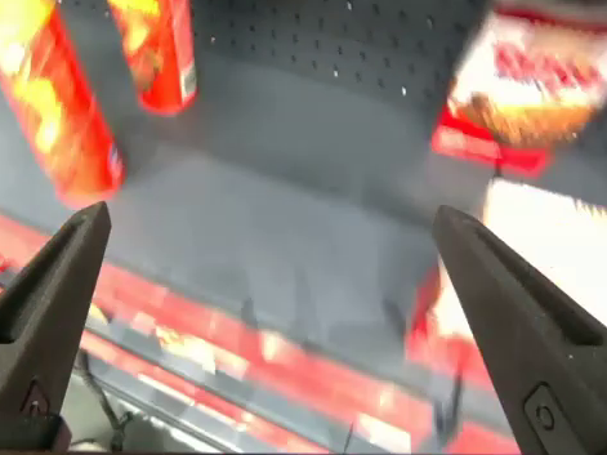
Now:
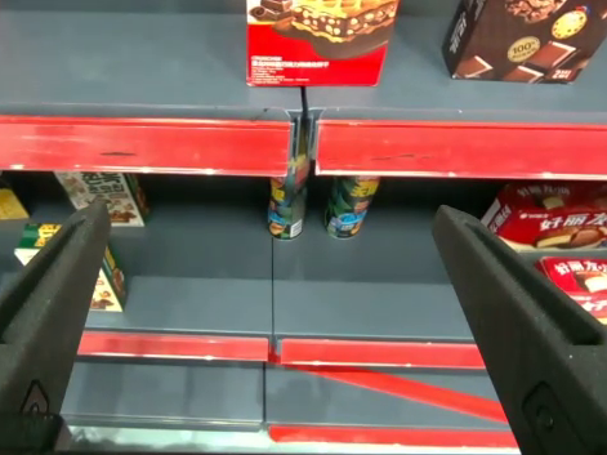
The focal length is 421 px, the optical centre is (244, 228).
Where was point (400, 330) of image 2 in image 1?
out of view
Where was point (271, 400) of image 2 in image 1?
out of view
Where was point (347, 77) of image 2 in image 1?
hidden
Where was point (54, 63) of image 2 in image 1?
[232, 256]
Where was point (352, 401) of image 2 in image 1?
out of view
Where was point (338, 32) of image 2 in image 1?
hidden
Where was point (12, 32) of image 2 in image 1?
[205, 201]
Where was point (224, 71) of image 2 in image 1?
[382, 320]
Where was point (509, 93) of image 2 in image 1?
out of view
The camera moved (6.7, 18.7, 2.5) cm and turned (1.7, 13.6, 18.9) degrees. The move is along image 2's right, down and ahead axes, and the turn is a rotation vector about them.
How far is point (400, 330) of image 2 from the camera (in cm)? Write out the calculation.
In image 1: out of view, so can't triangulate
Depth ≈ 65.1 cm
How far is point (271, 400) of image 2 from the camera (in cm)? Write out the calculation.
In image 1: out of view, so can't triangulate
Depth ≈ 98.9 cm
